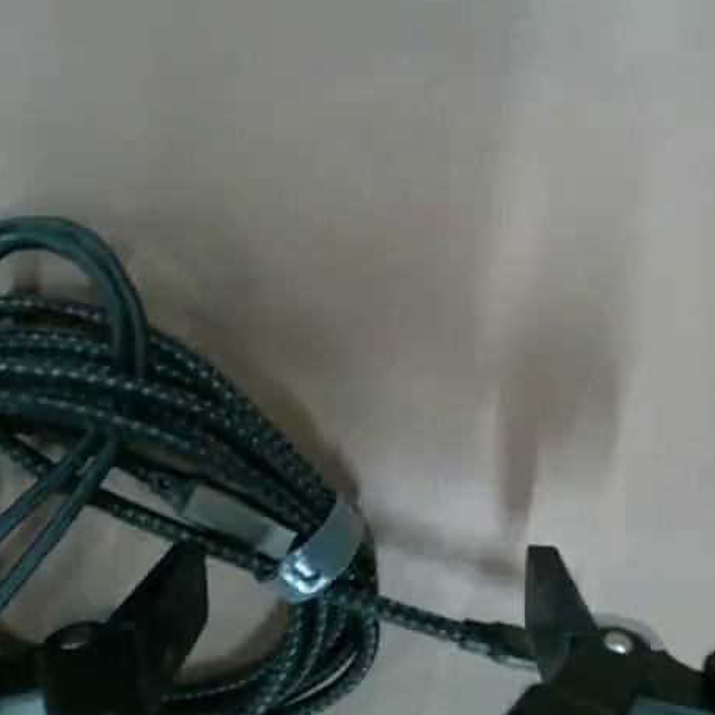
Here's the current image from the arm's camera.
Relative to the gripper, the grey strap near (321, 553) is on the left.
